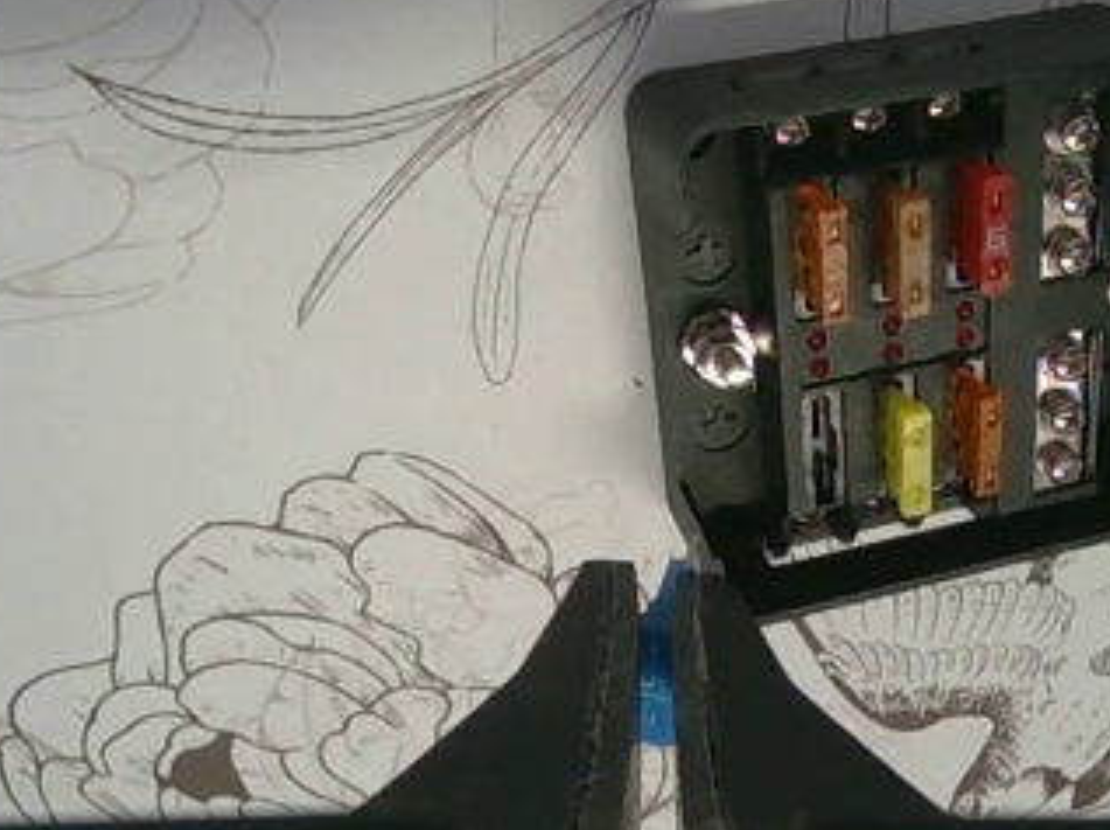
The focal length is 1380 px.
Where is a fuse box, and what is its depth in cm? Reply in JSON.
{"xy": [898, 229], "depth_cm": 20.3}
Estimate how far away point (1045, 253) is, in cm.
21.7
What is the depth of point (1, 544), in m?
0.220
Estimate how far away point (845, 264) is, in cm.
20.3
